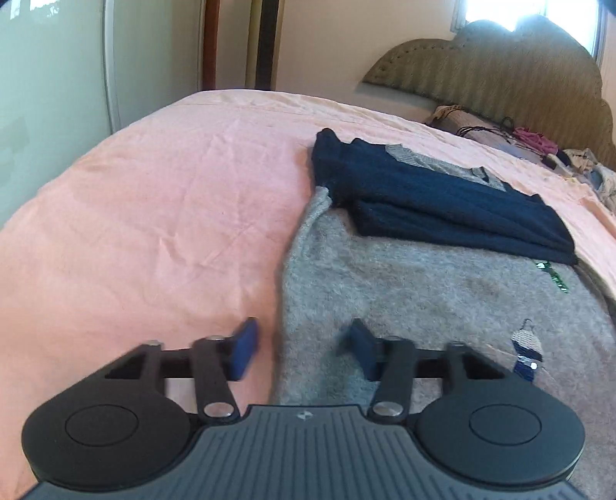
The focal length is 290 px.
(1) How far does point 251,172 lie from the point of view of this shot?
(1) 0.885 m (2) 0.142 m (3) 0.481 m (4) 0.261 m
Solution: (4) 0.261 m
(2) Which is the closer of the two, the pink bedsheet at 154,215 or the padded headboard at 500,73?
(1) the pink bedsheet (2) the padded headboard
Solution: (1) the pink bedsheet
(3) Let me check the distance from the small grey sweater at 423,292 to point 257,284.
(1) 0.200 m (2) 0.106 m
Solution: (2) 0.106 m
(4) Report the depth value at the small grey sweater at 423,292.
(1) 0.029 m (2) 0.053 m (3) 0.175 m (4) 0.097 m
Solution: (3) 0.175 m
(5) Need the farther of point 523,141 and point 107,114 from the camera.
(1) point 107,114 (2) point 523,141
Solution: (2) point 523,141
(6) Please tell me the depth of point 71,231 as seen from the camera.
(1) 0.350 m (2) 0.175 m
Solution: (2) 0.175 m
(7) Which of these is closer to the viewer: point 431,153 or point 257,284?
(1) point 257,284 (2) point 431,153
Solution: (1) point 257,284
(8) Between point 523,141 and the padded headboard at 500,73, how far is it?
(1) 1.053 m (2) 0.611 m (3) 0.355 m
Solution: (3) 0.355 m
